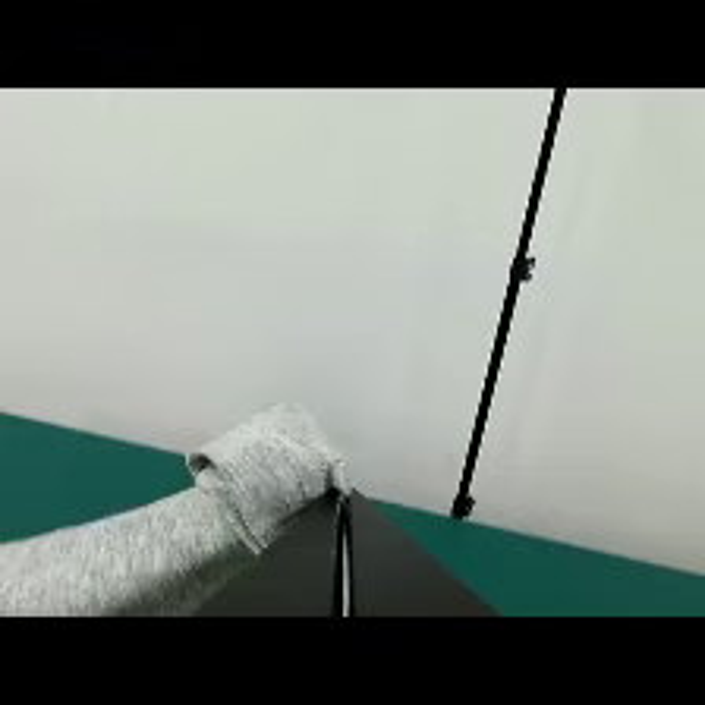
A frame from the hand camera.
Find the depth of the spot at column 627, row 303. [cm] Answer: Around 62.9 cm
I want to know how far the spot at column 511, row 158 is from the camera. [cm] Answer: Around 60.0 cm
Distance of the spot at column 464, row 149 from the lens? [cm] Answer: Around 60.5 cm
How far away does the spot at column 646, row 250 sit from the point where this was shot? [cm] Answer: Around 60.5 cm
Find the real distance, not the image one, between the spot at column 511, row 158 and the spot at column 508, row 114. [cm] Answer: Around 3.5 cm
How far is the spot at column 627, row 303 located from the spot at column 212, row 136? [cm] Answer: Around 39.7 cm
So how far away from us is the spot at column 212, row 136 in this picture? [cm] Answer: Around 65.5 cm
Along the viewing direction, how far away is the spot at column 517, row 124? [cm] Answer: Around 58.7 cm
